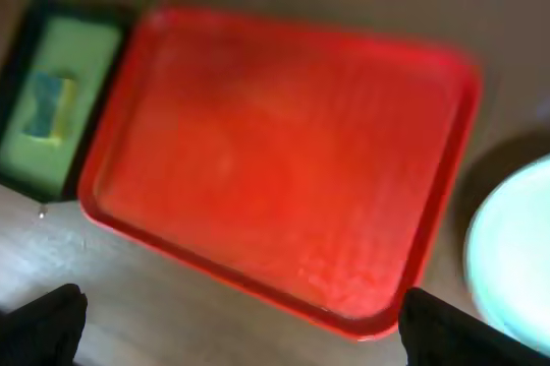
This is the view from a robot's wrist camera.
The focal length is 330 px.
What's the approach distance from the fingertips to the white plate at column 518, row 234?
Roughly 17.9 cm ahead of the tips.
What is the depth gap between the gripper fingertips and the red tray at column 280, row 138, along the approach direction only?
That'd be 29.3 cm.
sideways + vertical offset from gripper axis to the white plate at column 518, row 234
The gripper should go 25.0 cm right and 9.5 cm down.
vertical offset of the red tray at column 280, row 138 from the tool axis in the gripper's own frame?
In the end effector's frame, the vertical correction needed to align with the red tray at column 280, row 138 is 4.1 cm down.
